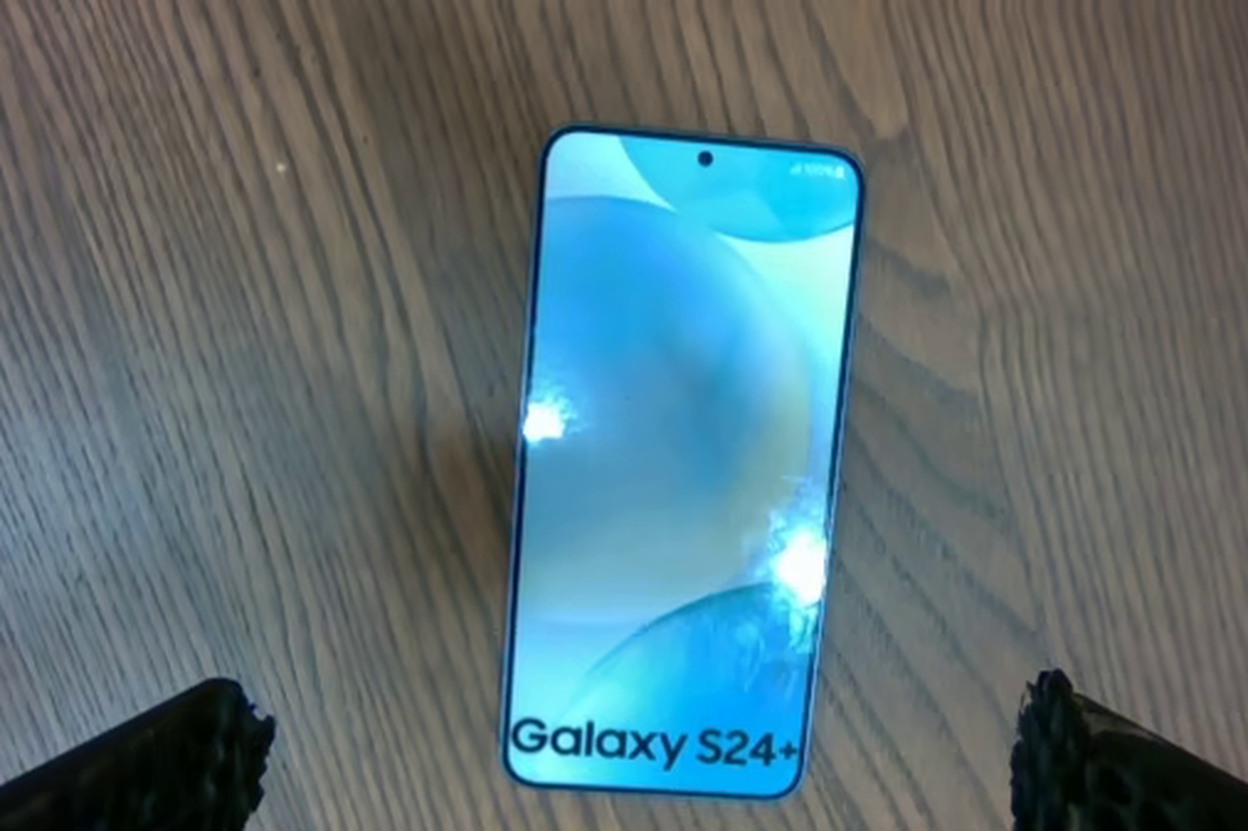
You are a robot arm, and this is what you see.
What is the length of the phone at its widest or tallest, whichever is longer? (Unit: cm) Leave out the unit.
15.6
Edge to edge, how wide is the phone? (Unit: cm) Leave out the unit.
7.5
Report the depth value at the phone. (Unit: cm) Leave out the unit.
18.4
